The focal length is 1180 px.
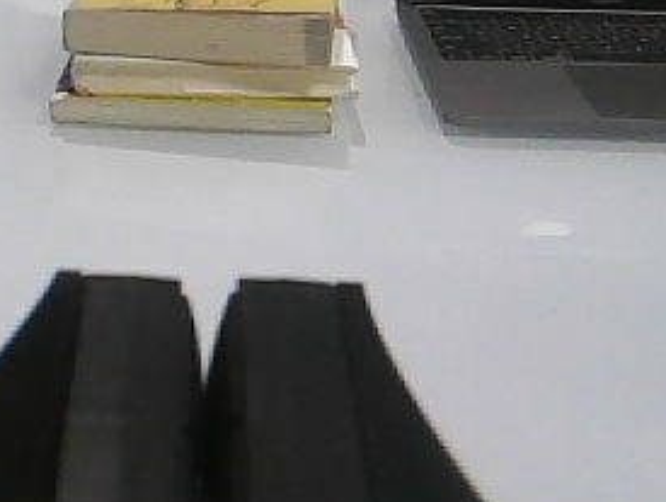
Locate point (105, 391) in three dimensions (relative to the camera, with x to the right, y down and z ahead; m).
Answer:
(-0.018, 0.011, 0.096)

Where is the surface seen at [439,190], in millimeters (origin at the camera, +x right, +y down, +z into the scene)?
(52, -30, 593)

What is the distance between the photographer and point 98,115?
62.9cm

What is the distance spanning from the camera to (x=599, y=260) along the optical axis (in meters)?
0.54

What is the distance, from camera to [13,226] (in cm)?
53.0

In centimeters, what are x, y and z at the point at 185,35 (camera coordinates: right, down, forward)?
(-7.8, -11.4, 61.9)

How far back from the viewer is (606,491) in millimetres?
409

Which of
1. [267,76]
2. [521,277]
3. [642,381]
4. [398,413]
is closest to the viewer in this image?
[398,413]

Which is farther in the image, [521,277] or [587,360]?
[521,277]

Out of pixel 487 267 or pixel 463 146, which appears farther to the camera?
pixel 463 146

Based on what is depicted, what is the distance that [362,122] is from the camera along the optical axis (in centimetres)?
66.2

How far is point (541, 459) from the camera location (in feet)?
1.38

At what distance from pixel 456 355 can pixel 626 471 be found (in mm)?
78

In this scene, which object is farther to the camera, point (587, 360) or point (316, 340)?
point (587, 360)

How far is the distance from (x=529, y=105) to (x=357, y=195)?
0.14 m

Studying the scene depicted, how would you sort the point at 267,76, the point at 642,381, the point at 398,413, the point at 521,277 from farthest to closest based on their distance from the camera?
the point at 267,76 → the point at 521,277 → the point at 642,381 → the point at 398,413

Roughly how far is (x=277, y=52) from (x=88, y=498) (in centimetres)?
55.1

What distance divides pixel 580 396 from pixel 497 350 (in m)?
0.04

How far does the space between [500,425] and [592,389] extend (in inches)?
1.79

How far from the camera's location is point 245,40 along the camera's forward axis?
61.9 centimetres

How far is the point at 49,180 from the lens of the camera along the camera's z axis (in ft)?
1.88

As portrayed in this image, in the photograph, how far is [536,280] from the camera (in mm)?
524

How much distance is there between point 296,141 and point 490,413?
0.775 ft
